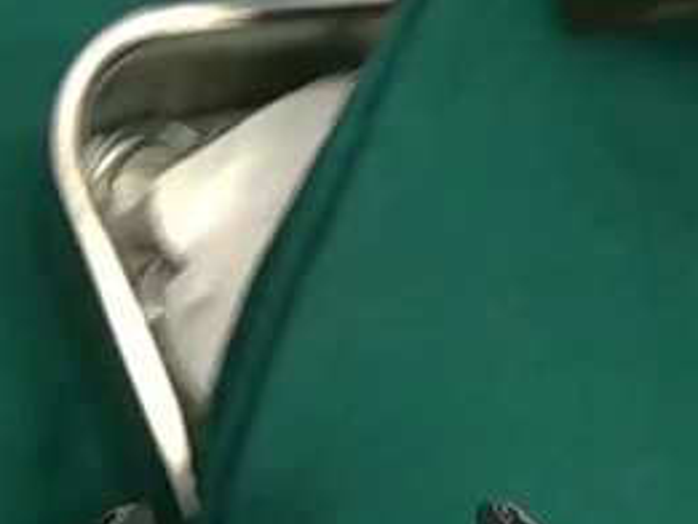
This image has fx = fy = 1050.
**Measure how far pixel (266, 370) and pixel (667, 442) are from each other. (Unit: cm) Just the number.**
10.5

**What's the range from the camera to pixel (536, 490) in cm? Just the number.**
21.2

**What's the spatial distance between pixel (656, 477) and pixel (536, 490) in cm? Just the number.**
3.7

**Who's closer to the camera, pixel (592, 167) or pixel (266, 370)?**
pixel (266, 370)

**Checking: how far is pixel (667, 442) from my camera right now in cm? Just the number.**
23.5

**depth from camera for pixel (656, 477)
(Unit: cm) Just the number.**
23.2

**distance from camera to pixel (303, 1) in cm? Just the number.**
21.3

**Where along the depth axis is pixel (6, 78), counting from the camera in cm? Just the number.**
22.5

